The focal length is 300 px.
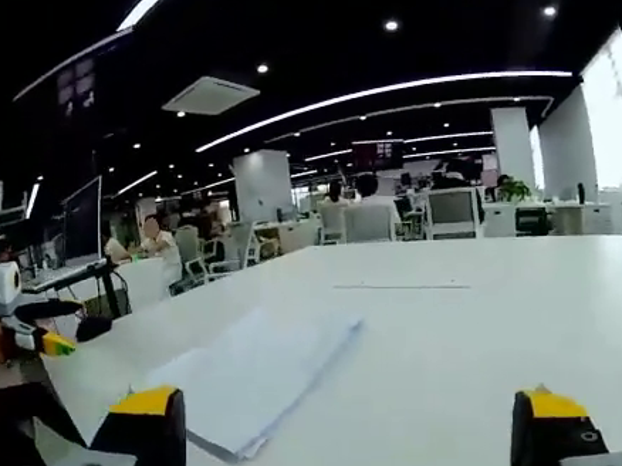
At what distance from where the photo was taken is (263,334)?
442 mm

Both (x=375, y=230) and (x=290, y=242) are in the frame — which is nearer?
(x=375, y=230)

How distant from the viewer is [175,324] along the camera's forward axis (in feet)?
1.787

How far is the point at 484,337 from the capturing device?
31.1cm

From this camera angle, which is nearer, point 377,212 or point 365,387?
point 365,387

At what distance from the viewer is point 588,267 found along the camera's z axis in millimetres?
451

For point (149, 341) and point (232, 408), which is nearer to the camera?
point (232, 408)

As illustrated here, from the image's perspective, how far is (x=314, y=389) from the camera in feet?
0.916

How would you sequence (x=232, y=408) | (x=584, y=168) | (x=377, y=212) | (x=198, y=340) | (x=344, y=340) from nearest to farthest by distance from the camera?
(x=232, y=408) < (x=344, y=340) < (x=198, y=340) < (x=377, y=212) < (x=584, y=168)

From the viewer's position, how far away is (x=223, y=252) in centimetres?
453.1

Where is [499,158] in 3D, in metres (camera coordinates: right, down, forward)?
(3.551, -1.537, 4.811)

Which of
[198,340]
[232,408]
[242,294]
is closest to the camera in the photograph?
[232,408]

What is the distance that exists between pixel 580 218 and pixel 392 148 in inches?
89.14

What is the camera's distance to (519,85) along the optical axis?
12.762 ft

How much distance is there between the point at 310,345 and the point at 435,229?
231.7 cm

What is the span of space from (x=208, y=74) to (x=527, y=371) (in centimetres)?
346.6

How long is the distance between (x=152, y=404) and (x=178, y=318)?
554 mm

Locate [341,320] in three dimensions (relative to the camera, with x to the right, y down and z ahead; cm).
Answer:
(4.6, 13.6, 45.1)

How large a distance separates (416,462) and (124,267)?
232.0 centimetres

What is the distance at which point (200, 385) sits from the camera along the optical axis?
0.303 m

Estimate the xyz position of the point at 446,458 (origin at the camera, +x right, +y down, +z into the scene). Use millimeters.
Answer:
(92, 160, 151)

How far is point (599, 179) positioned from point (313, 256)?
4429 mm

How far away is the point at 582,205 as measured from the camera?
82.80 inches
